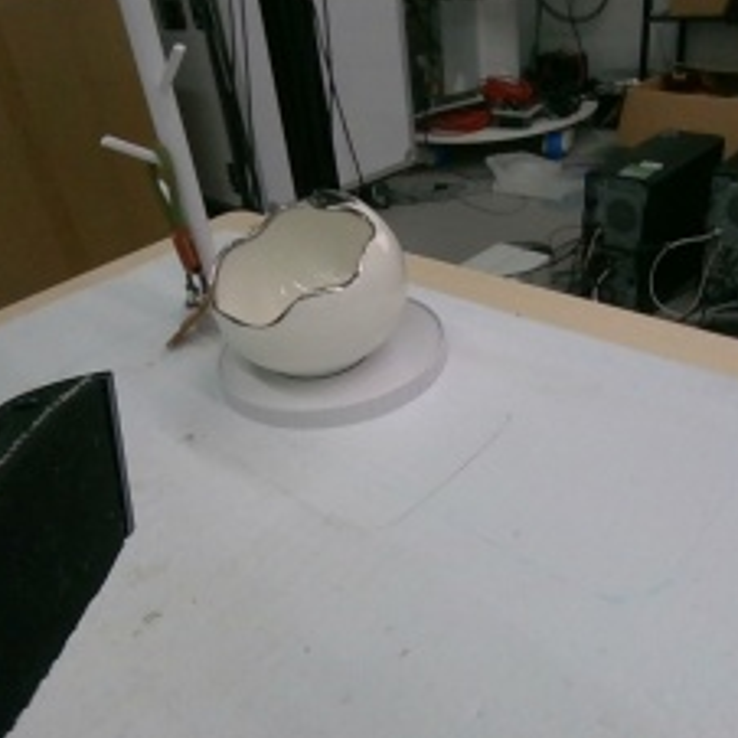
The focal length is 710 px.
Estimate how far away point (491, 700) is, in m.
0.290
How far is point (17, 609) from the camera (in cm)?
6.6
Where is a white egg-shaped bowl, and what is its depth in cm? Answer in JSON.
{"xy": [321, 328], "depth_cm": 43.5}
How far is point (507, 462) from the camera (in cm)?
41.3
